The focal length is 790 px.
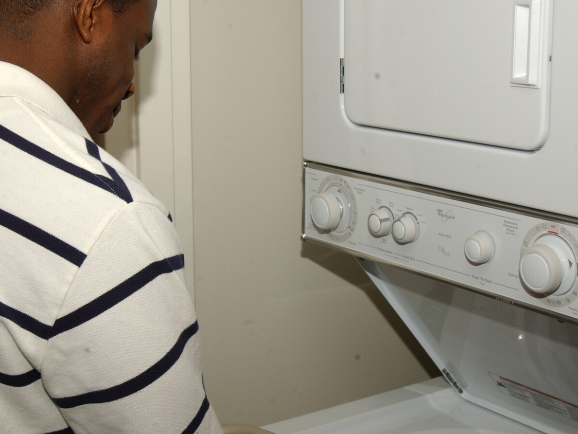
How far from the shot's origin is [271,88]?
5.65ft

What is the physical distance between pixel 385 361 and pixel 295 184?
543 millimetres

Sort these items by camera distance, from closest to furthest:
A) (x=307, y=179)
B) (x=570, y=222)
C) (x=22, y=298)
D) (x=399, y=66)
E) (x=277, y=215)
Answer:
(x=22, y=298)
(x=570, y=222)
(x=399, y=66)
(x=307, y=179)
(x=277, y=215)

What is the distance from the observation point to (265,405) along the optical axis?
5.96ft

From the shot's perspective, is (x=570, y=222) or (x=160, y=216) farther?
(x=570, y=222)

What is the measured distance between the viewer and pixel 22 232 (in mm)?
759

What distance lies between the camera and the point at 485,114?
3.61ft

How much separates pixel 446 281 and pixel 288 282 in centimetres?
62

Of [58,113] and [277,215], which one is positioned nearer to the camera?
[58,113]

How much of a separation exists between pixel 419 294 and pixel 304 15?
0.57m

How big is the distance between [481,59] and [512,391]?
2.53 ft

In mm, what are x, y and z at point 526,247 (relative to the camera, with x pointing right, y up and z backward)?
(328, -42, -1087)

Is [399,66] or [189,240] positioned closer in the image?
[399,66]

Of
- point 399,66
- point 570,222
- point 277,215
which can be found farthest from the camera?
point 277,215

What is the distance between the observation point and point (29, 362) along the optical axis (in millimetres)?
787

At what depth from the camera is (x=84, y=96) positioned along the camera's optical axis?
0.98 meters

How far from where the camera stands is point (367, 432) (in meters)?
1.64

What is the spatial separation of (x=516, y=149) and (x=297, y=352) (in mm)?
920

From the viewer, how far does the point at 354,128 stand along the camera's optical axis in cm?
136

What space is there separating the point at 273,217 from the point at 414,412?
1.73ft

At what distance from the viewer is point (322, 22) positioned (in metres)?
1.40

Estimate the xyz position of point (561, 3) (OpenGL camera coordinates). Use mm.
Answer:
(339, 265, -983)

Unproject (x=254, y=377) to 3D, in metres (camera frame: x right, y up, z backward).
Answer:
(-0.08, -0.36, -1.79)
